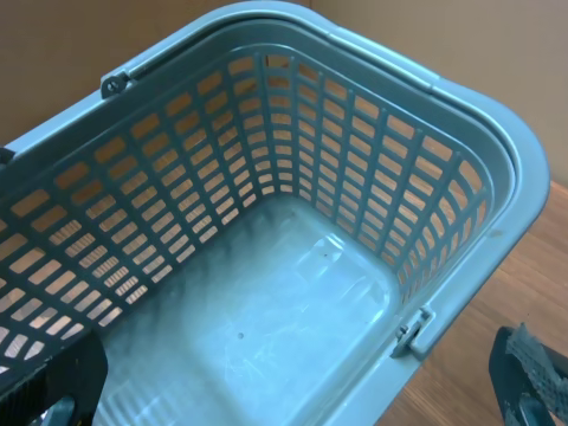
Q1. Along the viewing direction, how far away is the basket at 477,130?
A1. Approximately 25.5 cm

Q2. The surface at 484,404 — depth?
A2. Approximately 40.2 cm

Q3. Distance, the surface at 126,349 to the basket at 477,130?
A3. Approximately 42.4 cm

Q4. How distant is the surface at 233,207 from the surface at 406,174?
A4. Approximately 23.6 cm

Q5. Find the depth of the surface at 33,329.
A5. Approximately 38.7 cm

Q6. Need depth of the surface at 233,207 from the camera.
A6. Approximately 49.5 cm

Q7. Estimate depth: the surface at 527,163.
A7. Approximately 22.4 cm

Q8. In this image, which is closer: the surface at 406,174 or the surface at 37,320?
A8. The surface at 406,174

